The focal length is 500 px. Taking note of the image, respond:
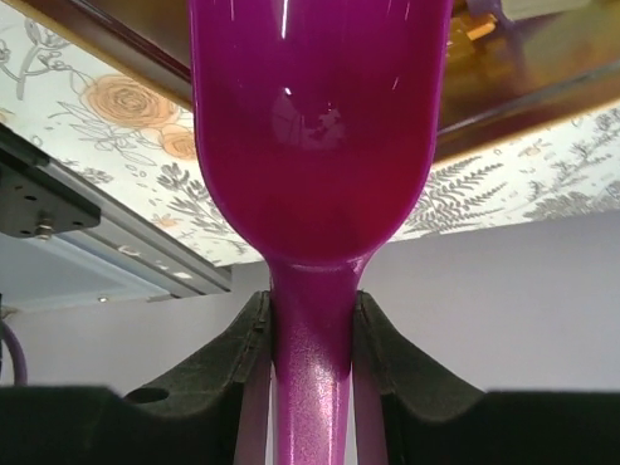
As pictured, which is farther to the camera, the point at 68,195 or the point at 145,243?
the point at 145,243

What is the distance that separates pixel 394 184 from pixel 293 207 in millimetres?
24

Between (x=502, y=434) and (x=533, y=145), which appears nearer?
(x=502, y=434)

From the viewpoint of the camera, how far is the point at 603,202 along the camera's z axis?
0.360m

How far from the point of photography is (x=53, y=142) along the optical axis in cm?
24.6

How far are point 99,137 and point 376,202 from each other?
0.179m

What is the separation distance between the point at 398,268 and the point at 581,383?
0.567 feet

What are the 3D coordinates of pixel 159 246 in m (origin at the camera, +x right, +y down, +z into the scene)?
(-0.118, 0.011, 0.390)

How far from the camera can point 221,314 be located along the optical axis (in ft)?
1.610

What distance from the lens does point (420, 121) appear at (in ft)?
0.371

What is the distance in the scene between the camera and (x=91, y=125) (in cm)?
23.4

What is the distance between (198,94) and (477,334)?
1.196 feet

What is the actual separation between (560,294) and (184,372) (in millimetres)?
392

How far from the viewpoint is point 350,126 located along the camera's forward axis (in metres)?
0.113

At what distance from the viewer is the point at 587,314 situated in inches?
15.48

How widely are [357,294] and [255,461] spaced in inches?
2.23

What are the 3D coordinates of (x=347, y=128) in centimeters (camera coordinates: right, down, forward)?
(0.9, -2.4, 11.3)

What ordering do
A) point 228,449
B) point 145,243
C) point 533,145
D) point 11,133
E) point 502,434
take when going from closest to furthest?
1. point 502,434
2. point 228,449
3. point 11,133
4. point 533,145
5. point 145,243

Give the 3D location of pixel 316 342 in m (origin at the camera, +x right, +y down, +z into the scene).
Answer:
(0.002, 0.028, 0.124)

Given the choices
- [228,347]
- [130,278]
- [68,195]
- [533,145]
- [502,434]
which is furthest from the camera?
[130,278]

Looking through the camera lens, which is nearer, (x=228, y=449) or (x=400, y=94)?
(x=228, y=449)

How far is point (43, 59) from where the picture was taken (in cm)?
19.3

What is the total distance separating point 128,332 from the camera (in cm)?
51.1
